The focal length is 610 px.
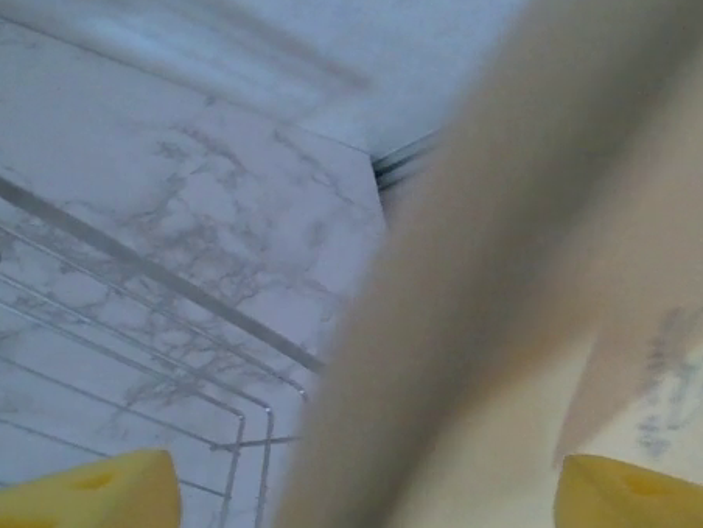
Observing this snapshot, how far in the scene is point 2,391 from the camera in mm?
337

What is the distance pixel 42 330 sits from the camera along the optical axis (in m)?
0.367

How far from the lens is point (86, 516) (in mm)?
69

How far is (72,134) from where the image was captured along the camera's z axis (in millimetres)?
428

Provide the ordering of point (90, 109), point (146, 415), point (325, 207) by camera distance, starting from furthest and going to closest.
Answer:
point (325, 207) > point (90, 109) > point (146, 415)

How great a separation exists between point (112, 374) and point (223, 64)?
272mm

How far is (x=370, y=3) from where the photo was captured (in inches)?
18.79

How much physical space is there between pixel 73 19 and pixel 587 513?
0.461m

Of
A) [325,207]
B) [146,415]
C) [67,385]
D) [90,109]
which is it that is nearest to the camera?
[67,385]

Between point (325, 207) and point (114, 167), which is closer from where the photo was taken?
point (114, 167)

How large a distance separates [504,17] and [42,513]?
0.545 meters

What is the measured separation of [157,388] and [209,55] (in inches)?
10.49

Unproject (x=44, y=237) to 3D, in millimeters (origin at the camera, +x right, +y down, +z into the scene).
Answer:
(-194, -16, 387)

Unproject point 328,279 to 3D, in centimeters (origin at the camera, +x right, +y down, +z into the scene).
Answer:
(-2.2, 1.6, 61.1)

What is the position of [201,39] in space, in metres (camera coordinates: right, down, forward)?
(-0.115, -0.172, 0.477)

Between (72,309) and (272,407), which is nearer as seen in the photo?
(72,309)

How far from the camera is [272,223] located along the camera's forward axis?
0.569m

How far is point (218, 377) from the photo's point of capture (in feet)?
1.514

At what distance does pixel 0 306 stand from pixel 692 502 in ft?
1.223

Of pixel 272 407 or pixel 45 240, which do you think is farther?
pixel 272 407

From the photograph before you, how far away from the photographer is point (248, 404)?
0.476m

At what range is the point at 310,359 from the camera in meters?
0.552

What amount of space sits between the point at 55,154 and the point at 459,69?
0.375 meters
